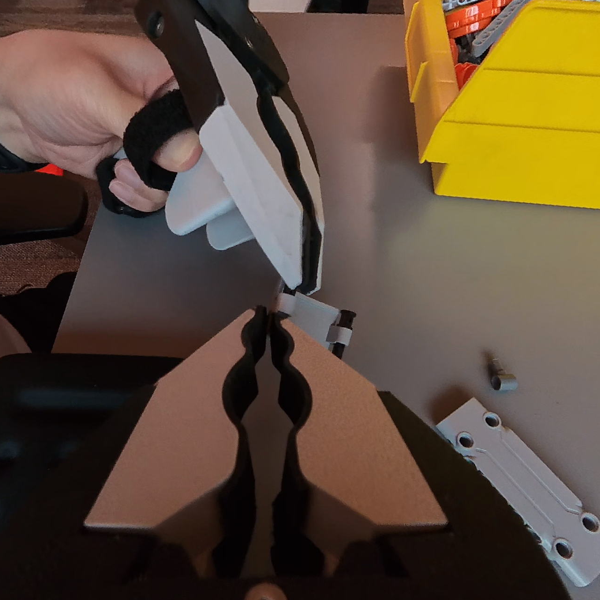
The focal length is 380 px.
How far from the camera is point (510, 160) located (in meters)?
0.231

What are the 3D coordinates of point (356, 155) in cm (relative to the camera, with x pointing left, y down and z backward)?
(-3.6, -9.6, -27.8)

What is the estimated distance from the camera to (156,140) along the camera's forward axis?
0.153 meters

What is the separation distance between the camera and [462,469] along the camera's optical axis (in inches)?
2.87

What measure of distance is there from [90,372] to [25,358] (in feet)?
0.105

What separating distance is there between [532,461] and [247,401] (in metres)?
0.128

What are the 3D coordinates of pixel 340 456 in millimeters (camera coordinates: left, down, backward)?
(-8, 32, -74)

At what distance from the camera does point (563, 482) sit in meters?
0.160

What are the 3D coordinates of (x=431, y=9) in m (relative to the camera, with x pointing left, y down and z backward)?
(-0.084, -0.188, -0.286)

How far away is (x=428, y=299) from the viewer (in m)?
0.211

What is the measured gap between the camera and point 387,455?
2.95 inches

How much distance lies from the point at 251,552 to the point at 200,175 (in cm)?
15.2

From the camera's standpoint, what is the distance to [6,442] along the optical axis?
0.431 feet

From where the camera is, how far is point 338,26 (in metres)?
0.382

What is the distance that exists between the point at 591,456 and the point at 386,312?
0.356ft

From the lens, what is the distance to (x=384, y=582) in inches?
1.93
